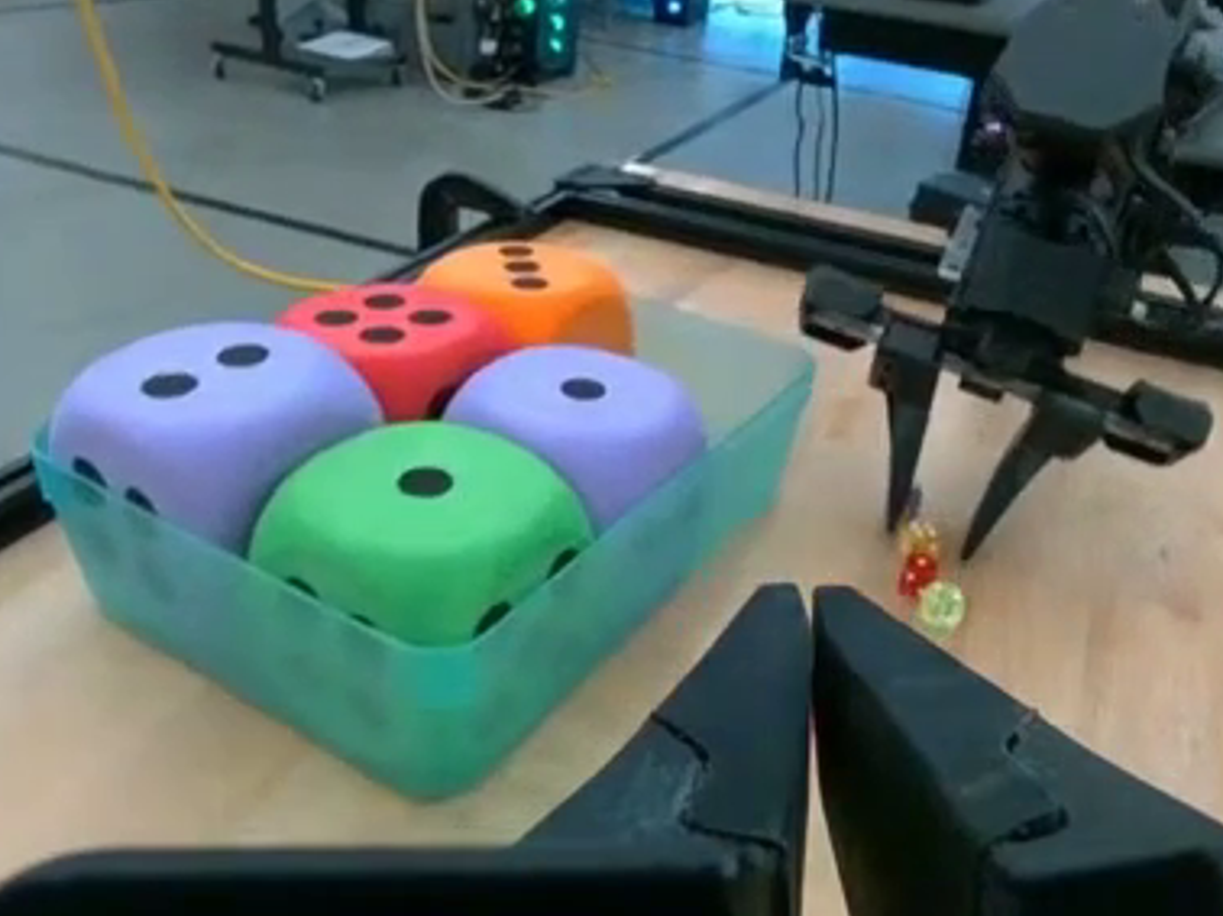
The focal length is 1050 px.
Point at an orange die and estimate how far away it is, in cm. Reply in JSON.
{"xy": [541, 283], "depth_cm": 45.5}
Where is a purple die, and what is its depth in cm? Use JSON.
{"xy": [218, 399], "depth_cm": 31.9}
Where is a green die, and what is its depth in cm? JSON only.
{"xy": [425, 522], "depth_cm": 29.9}
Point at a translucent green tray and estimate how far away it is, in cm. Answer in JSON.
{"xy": [425, 713], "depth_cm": 29.2}
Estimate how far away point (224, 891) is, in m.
0.035
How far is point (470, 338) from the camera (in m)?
0.407
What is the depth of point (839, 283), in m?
0.458
